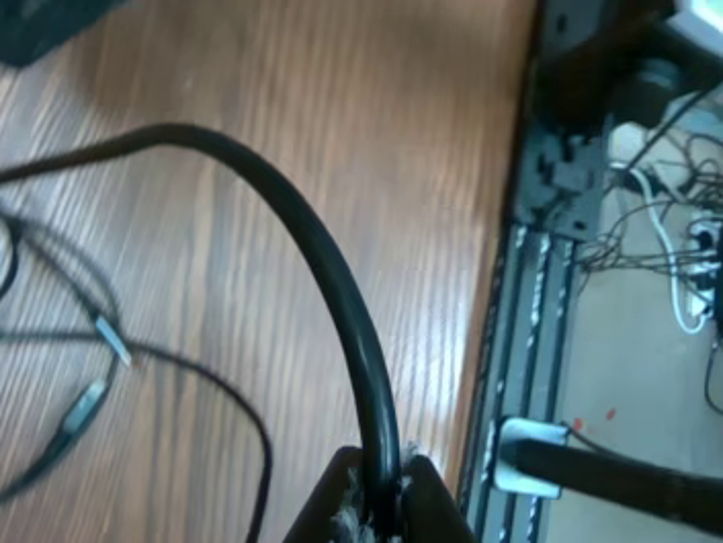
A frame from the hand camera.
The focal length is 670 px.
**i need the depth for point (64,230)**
38.1 cm

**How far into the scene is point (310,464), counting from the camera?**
41.1 cm

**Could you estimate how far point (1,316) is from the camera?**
36.6 cm

